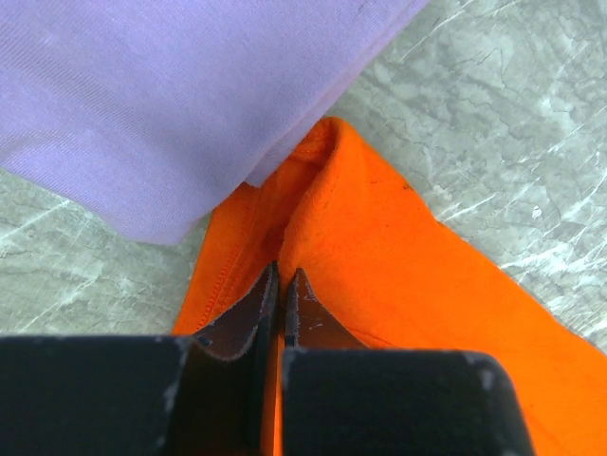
Camera-to-surface at 160,253 range?
6.6 inches
Camera-to-surface at 167,302 range?
7.0 inches
Camera-to-surface at 323,140 range?
6.2 inches
Camera-to-surface at 599,214 range?
8.9 inches
Camera-to-surface at 538,260 range?
8.9 inches
Camera-to-surface at 421,86 range?
6.7 inches
How far from the camera would you say the surface at 82,106 is?
4.1 inches
From the surface at 323,140, how far is the surface at 538,260?
6.4 inches
